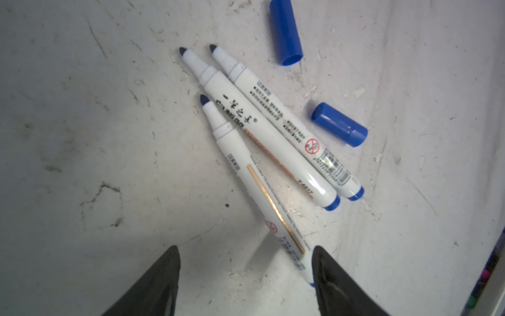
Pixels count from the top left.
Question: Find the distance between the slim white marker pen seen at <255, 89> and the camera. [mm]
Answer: about 100mm

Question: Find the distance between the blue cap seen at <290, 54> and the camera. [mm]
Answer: about 106mm

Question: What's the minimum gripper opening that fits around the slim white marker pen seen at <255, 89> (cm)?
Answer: about 1.2cm

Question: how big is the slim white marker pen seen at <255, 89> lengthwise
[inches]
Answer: about 4.9in

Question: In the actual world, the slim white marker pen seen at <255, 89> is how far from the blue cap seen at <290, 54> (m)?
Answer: about 0.031m

